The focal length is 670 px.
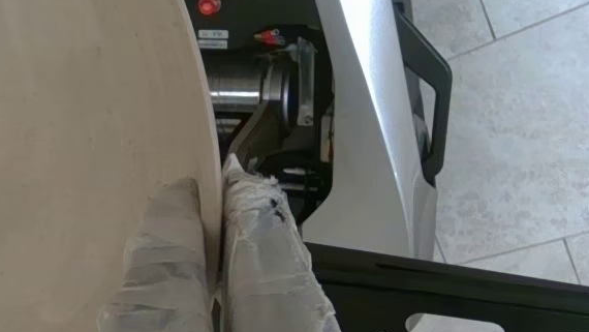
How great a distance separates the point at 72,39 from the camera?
163 mm

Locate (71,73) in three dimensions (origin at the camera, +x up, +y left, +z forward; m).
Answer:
(0.024, 0.057, 0.168)

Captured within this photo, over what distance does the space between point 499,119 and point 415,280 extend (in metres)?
0.888

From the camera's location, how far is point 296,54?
0.969m

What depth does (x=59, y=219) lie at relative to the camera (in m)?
0.184

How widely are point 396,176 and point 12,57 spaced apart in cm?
74.1

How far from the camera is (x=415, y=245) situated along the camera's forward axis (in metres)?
0.949

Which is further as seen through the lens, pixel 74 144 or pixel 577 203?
pixel 577 203

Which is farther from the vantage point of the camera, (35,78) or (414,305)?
(414,305)

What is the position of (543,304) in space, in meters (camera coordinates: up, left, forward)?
(-0.048, -0.083, 0.245)

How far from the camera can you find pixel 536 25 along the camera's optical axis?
1.041 metres

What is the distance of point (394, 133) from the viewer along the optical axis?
876 mm

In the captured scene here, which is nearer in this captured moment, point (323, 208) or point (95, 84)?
point (95, 84)

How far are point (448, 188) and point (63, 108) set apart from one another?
1.030 metres

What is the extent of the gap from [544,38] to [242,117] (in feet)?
1.445

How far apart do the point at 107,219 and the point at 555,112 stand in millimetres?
1000

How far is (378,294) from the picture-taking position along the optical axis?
254 millimetres

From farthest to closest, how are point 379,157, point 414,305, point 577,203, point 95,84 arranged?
point 577,203 → point 379,157 → point 414,305 → point 95,84

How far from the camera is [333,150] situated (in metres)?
0.937

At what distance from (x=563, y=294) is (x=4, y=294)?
189 millimetres

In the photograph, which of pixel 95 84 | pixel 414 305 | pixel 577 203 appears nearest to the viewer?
pixel 95 84

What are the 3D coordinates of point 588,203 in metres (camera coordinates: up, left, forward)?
(-0.061, -0.437, 1.118)

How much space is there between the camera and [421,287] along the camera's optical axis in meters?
0.254
